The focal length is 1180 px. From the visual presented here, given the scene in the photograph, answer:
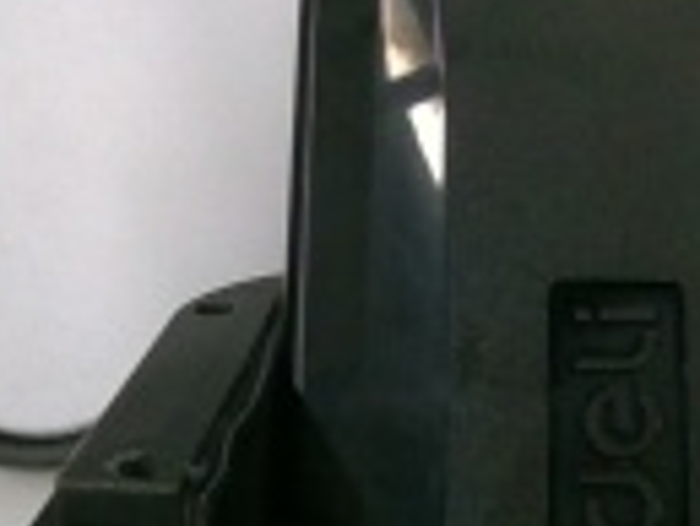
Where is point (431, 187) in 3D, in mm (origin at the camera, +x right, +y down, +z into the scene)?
(6, -5, 78)

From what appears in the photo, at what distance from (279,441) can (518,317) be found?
1.8 centimetres

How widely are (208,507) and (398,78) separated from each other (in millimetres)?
32

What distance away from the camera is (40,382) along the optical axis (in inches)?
5.34

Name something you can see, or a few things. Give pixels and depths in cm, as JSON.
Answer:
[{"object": "eraser", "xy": [615, 170], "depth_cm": 7.6}]

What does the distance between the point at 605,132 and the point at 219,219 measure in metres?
0.07

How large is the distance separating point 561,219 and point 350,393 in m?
0.02

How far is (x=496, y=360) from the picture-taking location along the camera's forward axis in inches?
2.95

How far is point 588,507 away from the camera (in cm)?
7.3

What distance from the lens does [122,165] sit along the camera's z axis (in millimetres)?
143

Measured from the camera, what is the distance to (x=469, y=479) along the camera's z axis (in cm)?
7.4

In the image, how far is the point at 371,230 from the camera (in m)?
0.08

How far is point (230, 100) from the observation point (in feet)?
0.47

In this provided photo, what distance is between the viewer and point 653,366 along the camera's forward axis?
2.91 inches

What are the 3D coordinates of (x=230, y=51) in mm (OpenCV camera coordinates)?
(-14, -26, 147)
